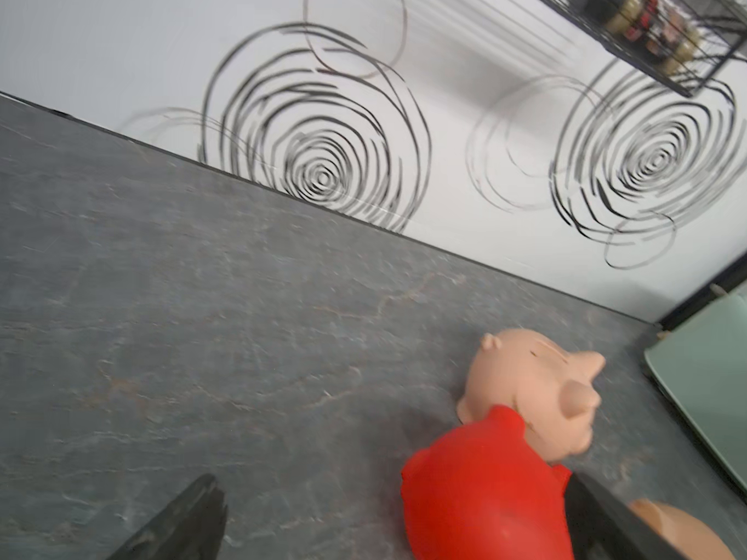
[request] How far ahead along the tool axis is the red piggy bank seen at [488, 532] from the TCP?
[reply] roughly 6.0 centimeters
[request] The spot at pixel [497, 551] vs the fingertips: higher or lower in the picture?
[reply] lower
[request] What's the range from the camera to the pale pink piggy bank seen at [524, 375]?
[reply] roughly 31.7 centimeters
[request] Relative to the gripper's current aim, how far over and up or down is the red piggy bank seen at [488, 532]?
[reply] 5.4 centimeters to the right, 12.9 centimeters down
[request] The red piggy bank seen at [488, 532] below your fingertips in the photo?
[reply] yes
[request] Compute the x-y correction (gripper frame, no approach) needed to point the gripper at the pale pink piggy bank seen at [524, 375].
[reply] 11.4 centimeters to the right, 13.0 centimeters down
